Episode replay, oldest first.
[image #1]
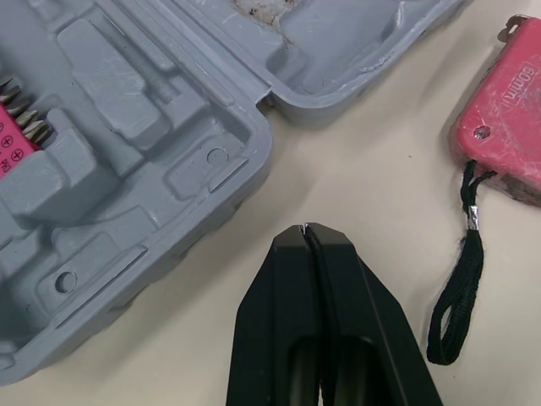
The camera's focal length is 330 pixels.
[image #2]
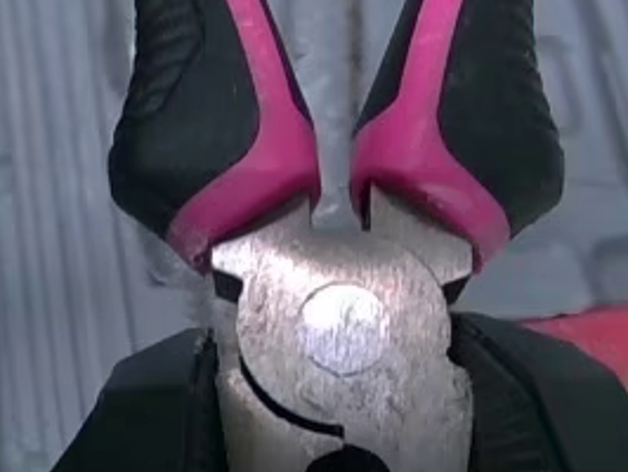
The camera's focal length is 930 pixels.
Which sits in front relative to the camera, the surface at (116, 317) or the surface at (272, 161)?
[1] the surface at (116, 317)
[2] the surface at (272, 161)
[2] the surface at (272, 161)

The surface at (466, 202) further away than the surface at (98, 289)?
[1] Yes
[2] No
[2] No

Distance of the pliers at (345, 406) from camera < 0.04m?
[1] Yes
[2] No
[2] No

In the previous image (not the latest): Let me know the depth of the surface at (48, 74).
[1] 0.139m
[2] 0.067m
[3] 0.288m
[1] 0.139m

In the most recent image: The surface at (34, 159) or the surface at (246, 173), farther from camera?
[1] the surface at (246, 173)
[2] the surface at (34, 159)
[2] the surface at (34, 159)

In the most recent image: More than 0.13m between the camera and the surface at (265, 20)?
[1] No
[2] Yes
[1] No

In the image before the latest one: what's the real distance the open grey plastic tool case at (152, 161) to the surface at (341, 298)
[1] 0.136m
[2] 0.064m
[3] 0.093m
[3] 0.093m

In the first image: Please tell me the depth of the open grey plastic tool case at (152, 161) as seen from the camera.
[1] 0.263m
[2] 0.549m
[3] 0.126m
[3] 0.126m

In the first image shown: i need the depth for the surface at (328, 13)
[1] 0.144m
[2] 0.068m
[1] 0.144m

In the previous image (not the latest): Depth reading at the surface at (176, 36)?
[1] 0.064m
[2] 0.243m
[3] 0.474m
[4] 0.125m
[4] 0.125m

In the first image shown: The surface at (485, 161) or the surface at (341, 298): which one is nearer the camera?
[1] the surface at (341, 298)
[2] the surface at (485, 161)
[1] the surface at (341, 298)

